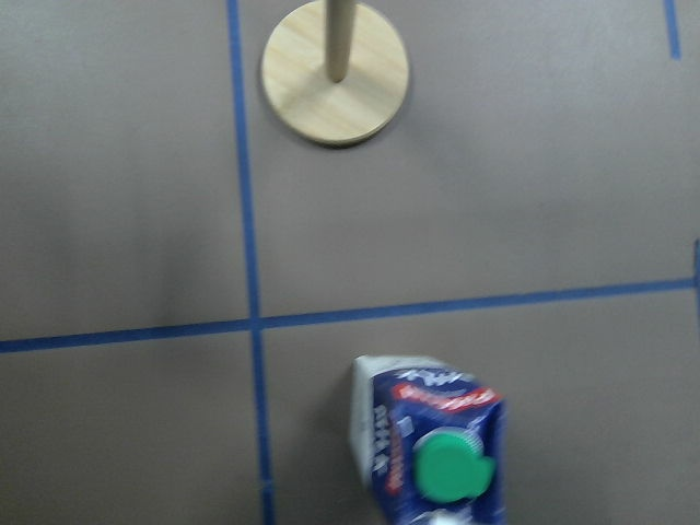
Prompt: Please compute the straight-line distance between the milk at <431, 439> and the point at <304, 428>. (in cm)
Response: 20.1

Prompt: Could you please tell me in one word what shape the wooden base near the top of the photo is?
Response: Round

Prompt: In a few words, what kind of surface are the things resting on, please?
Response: A grey surface with blue lines

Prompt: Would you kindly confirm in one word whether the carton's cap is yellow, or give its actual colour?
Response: Green

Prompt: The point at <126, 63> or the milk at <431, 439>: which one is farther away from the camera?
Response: point at <126, 63>

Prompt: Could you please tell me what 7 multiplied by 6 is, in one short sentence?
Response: Seven multiplied by six is 42.

